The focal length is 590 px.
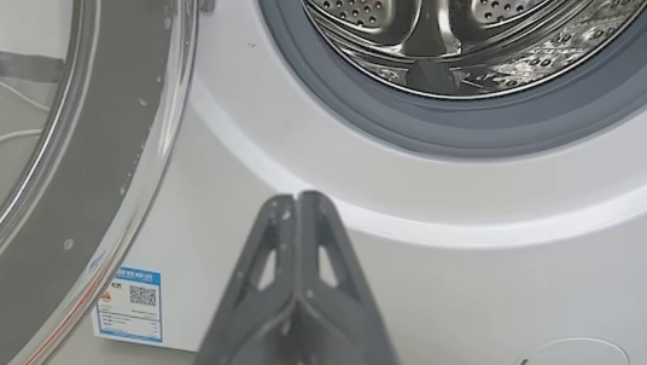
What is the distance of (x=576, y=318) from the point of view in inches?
22.15

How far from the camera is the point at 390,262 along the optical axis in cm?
53.5

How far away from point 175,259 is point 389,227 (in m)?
0.201

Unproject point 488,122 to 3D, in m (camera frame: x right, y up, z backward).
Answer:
(0.132, 0.048, -0.479)

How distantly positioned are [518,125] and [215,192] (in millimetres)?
253

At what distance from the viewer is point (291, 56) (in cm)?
44.6

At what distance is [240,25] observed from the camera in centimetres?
43.3

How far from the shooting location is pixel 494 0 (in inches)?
31.02

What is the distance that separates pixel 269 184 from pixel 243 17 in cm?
13.7

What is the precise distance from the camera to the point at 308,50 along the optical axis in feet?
1.456

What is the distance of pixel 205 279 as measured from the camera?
56.7 cm

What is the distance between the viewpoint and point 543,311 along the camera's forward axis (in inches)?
22.02

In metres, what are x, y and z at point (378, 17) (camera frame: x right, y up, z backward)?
(0.073, 0.223, -0.803)

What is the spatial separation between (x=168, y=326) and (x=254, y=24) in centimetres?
33.9

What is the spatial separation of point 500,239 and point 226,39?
284mm

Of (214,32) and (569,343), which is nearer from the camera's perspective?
(214,32)

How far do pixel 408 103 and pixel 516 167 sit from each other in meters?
0.102

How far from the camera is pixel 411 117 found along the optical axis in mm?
474

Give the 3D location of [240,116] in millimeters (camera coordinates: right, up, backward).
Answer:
(-67, 53, -476)
